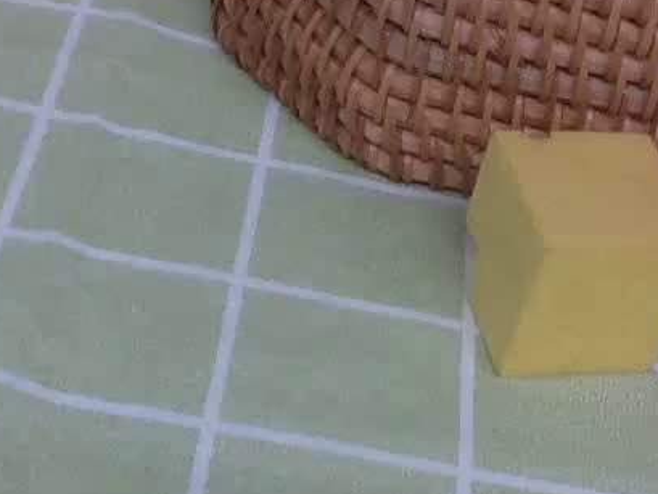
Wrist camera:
Pixel (x=515, y=222) has a depth from the camera of 11.0 inches.
As far as I can tell, pixel (x=647, y=245) is 10.7 inches from the camera.
Looking through the camera, pixel (x=357, y=406) is about 10.6 inches away.
As far as I can tell, pixel (x=348, y=253) is 12.0 inches from the camera.
Depth-wise, of pixel (x=291, y=84) and pixel (x=533, y=140), the nearer is pixel (x=533, y=140).
From where the picture was taken, pixel (x=148, y=105) is about 13.0 inches away.
